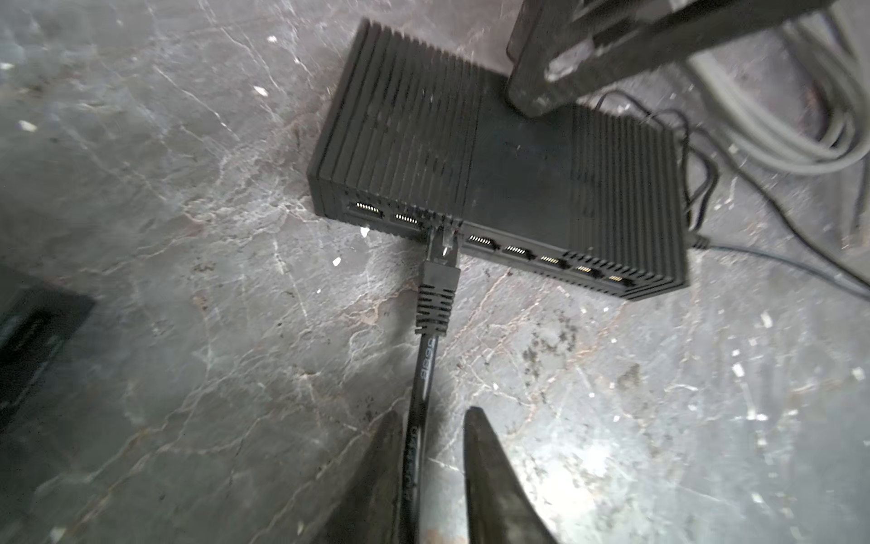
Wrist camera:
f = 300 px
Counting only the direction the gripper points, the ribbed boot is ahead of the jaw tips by 2.2 cm.
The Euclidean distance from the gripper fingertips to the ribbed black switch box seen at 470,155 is 8.9 cm.
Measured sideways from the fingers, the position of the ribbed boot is 0.2 cm to the right.
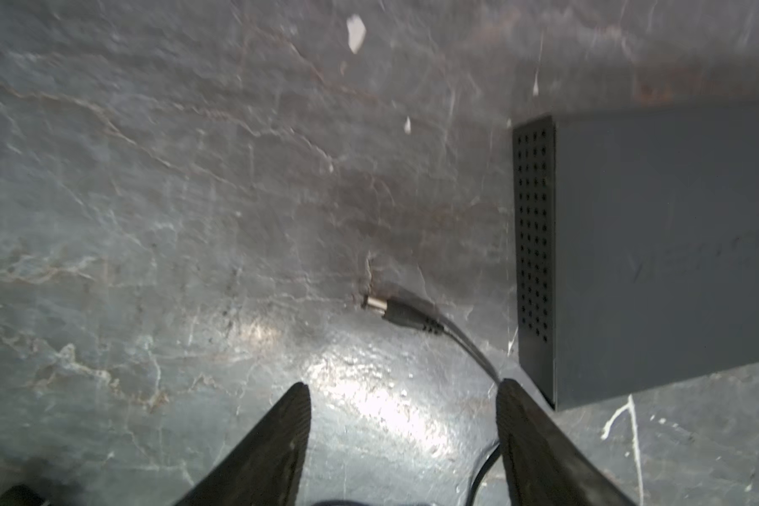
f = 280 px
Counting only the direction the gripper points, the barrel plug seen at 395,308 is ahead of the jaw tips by 3.2 cm.
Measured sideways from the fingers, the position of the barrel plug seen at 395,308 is 0.2 cm to the left.
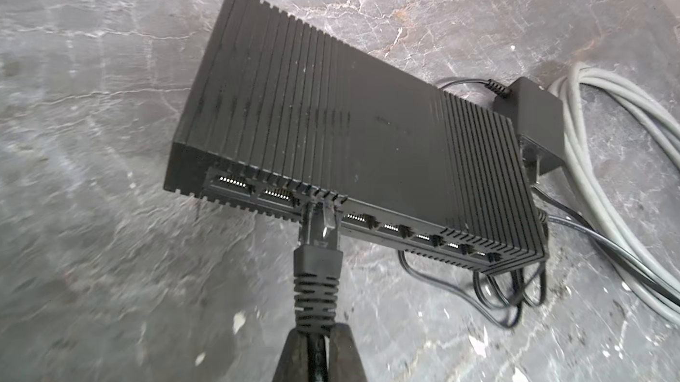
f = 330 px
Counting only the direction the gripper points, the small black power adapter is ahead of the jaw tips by 12.1 cm.
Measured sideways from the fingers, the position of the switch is 1.6 cm to the right.
